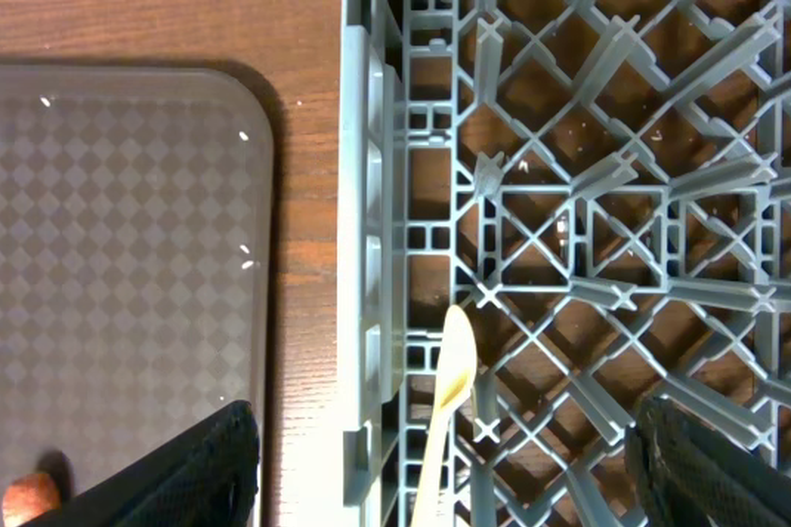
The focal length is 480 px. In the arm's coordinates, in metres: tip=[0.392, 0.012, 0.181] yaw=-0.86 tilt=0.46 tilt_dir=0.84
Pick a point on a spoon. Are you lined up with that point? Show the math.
Spoon: pixel (459, 347)
Going straight down, the gripper lands at: (456, 342)
Error right in the image ≈ 0.002 m
Error up in the image ≈ -0.003 m
Image right, in the arm's axes = (cos(yaw), sin(yaw)) = (cos(-0.86), sin(-0.86)) = (0.652, -0.758)
Image up, in the arm's axes = (-sin(yaw), cos(yaw)) = (0.758, 0.652)
Move = error right · image right + error up · image up = 0.002 · (0.652, -0.758) + (-0.003) · (0.758, 0.652) = (-0.001, -0.003) m
Goal = tip + move = (0.392, 0.012) + (-0.001, -0.003) = (0.391, 0.009) m
Length of the move = √((-0.001)² + (-0.003)²) = 0.003 m
Lined up (within 0.02 m)? 0.003 < 0.02, so yes
